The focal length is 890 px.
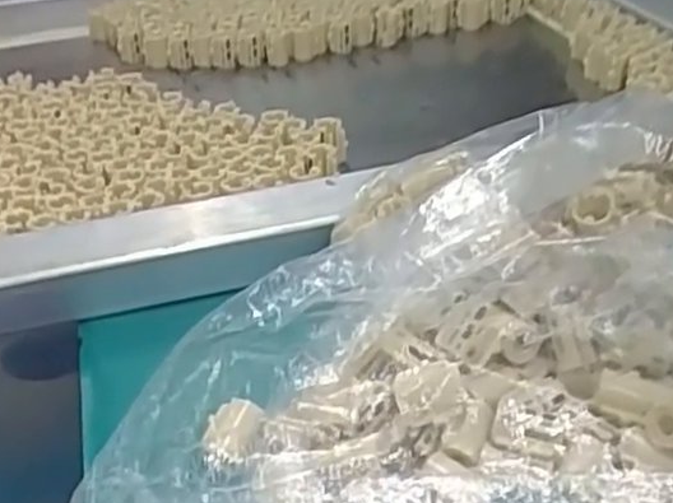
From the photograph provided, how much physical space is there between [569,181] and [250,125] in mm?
190

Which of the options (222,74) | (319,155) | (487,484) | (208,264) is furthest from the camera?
(222,74)

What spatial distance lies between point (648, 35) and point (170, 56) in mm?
288

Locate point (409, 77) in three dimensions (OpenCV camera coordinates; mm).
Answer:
(48, -115, 601)

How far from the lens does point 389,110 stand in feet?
1.954

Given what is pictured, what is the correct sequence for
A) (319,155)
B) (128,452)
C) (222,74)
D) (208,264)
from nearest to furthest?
(128,452)
(208,264)
(319,155)
(222,74)

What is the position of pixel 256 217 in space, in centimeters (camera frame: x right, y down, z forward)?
(-3.3, -1.4, 36.8)

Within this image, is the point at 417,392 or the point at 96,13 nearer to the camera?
the point at 417,392

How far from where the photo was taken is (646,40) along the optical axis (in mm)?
523

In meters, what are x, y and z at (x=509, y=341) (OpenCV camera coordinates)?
(0.057, 0.030, 0.297)

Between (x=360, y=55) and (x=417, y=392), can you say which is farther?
(x=360, y=55)

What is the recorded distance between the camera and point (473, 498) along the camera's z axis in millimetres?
240

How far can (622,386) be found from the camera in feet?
0.927

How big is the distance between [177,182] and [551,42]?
325 mm

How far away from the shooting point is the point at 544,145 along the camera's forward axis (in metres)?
0.315

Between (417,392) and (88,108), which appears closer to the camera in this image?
(417,392)

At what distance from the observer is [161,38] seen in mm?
563

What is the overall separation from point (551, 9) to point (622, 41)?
0.321ft

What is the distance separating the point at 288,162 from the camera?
16.32 inches

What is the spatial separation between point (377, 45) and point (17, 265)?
320 millimetres

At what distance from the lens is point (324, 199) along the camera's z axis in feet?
1.223

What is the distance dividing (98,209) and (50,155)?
6.6 centimetres

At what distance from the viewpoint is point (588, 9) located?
1.846ft
